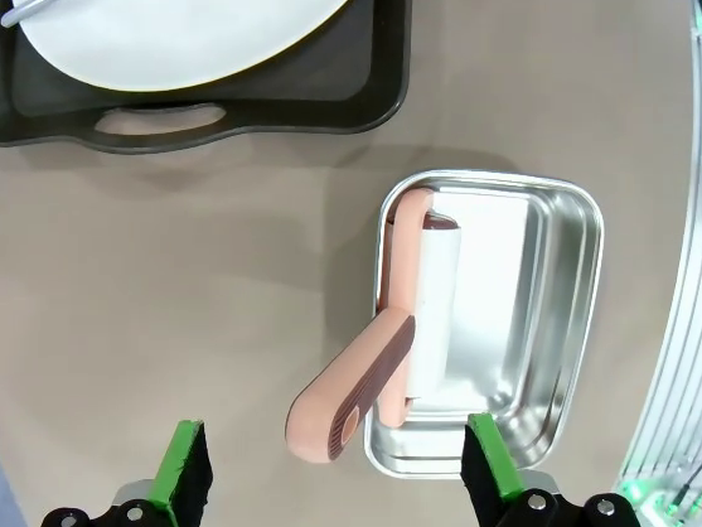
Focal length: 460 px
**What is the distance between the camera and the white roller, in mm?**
231 mm

